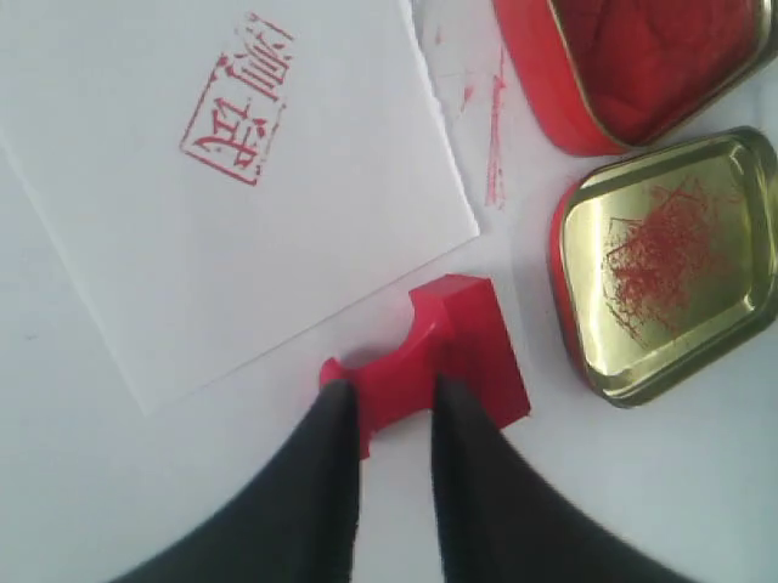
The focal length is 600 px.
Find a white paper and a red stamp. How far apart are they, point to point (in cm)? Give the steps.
White paper: at (201, 266), depth ≈ 14.1 cm
Red stamp: at (234, 124), depth ≈ 14.6 cm
Offset across the image ≈ 3.5 cm
Depth offset = 14.6 - 14.1 = 0.5 cm
Straight-line distance = sqrt(offset across the image^2 + depth offset^2) = sqrt(3.5^2 + 0.5^2) = 3.5 cm
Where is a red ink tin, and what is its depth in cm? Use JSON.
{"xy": [614, 72], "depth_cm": 20.1}
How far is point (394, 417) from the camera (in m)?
0.157
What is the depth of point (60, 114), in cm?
12.7
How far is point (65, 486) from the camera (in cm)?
12.7
